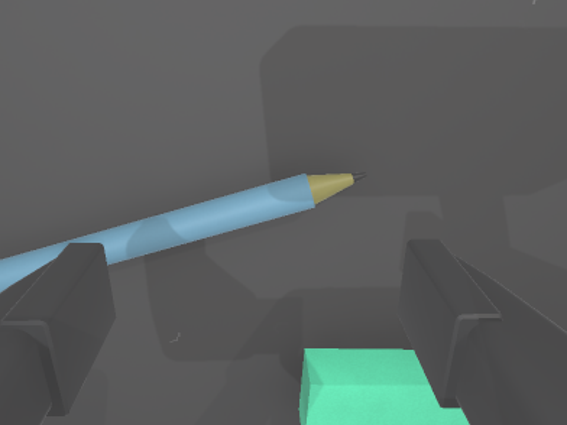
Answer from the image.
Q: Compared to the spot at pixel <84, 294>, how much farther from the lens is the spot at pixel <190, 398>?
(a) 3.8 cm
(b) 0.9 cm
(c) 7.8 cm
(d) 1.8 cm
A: c
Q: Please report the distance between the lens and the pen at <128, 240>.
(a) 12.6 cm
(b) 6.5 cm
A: a
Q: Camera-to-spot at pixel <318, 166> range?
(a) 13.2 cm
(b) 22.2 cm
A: a
